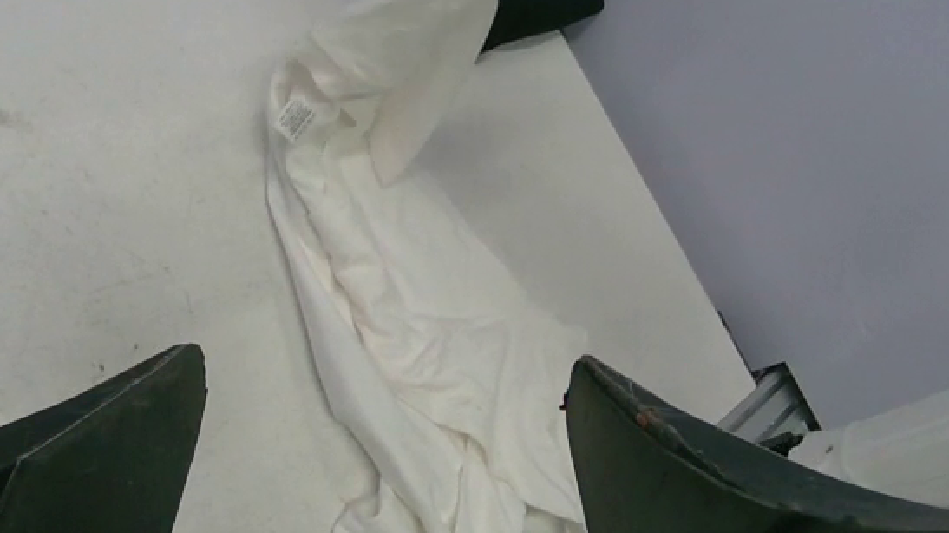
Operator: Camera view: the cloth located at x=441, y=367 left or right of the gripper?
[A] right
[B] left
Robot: [A]
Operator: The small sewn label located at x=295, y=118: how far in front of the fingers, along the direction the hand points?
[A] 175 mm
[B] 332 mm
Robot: [B]
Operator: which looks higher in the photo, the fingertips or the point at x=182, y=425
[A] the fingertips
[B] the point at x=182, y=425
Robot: [A]
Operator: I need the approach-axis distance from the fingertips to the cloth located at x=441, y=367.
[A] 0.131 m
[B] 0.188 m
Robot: [B]
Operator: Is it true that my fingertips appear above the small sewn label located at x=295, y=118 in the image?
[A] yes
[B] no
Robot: [B]
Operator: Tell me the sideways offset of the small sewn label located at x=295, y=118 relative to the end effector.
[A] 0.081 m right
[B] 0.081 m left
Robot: [B]
